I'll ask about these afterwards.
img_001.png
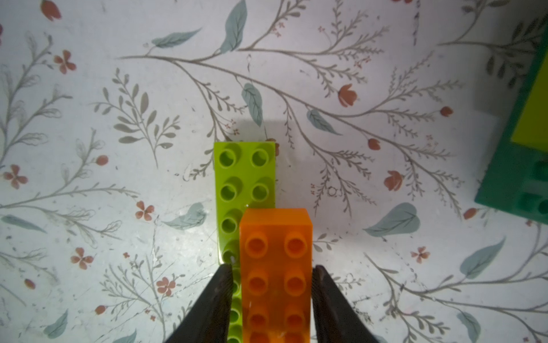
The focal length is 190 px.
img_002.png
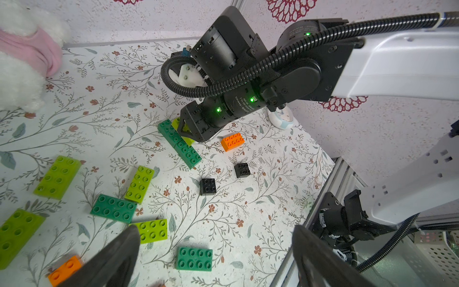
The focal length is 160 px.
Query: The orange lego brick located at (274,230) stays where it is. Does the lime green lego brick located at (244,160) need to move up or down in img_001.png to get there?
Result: down
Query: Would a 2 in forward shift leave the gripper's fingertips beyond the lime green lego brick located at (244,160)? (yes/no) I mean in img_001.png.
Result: yes
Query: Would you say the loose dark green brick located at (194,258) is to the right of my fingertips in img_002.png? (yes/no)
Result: no
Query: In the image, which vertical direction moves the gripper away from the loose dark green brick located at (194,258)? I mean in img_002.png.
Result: up
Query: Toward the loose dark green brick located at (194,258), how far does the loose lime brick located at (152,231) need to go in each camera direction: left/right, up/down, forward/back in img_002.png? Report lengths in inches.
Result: right: 2.9 in; down: 1.9 in; forward: 0.2 in
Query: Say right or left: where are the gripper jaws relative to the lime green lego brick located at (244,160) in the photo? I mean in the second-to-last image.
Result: right
